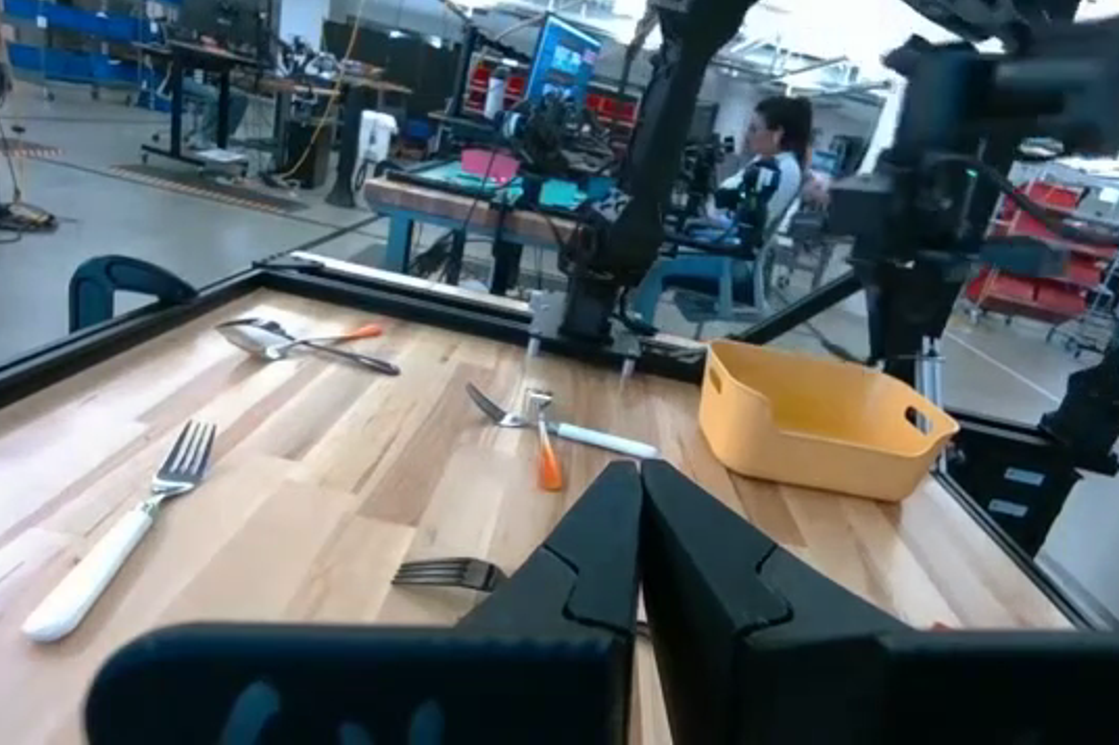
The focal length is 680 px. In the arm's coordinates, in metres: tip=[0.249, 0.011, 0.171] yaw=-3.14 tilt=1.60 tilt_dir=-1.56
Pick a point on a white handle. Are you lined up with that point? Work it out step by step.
White handle: pixel (74, 595)
Where the gripper would land, going straight down: below the image
Error right in the image ≈ -0.204 m
Error up in the image ≈ 0.152 m
Image right, in the arm's axes = (cos(yaw), sin(yaw)) = (cos(-3.14), sin(-3.14)) = (-1.000, -0.002)
Image up, in the arm's axes = (-sin(yaw), cos(yaw)) = (0.002, -1.000)
Move = error right × image right + error up × image up = -0.204 × (-1.000, -0.002) + 0.152 × (0.002, -1.000) = (0.204, -0.152) m
Goal = tip + move = (0.249, 0.011) + (0.204, -0.152) = (0.453, -0.141) m
Distance to move = √(0.204² + (-0.152)²) = 0.254 m
Lined up (within 0.02 m)? 0.254 ≥ 0.02, so no
